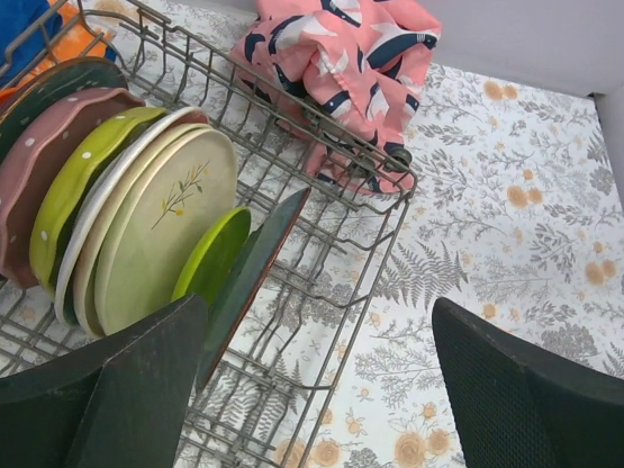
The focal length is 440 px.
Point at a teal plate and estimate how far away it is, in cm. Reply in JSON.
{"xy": [250, 271], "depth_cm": 33.0}
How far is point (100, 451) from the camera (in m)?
0.082
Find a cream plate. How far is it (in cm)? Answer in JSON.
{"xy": [99, 192], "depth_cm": 28.4}
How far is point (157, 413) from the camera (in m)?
0.109
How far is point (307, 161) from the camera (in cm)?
57.3
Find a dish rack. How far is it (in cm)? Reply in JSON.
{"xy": [252, 426], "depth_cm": 47.1}
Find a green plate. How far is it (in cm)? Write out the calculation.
Pixel: (107, 142)
Edges: (33, 270), (133, 108)
Size in the image = sqrt((133 - 33)^2 + (270 - 108)^2) = 190 px
Real size: about 14.6 cm
Depth = focal length * real size / size in the image = 440 * 14.6 / 190 = 33.8 cm
